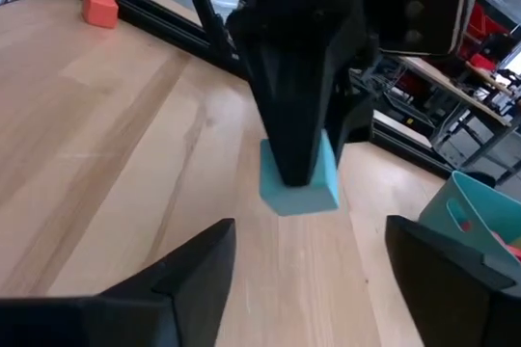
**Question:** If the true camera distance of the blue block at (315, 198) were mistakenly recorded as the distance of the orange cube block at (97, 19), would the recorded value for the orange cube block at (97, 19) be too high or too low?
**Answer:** too low

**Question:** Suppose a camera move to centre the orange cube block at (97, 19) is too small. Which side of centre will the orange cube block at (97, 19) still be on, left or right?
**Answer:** left

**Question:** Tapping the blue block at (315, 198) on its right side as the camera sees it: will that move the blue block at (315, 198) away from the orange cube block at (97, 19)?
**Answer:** no

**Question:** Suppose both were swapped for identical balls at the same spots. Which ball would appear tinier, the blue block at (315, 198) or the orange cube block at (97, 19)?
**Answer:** the orange cube block

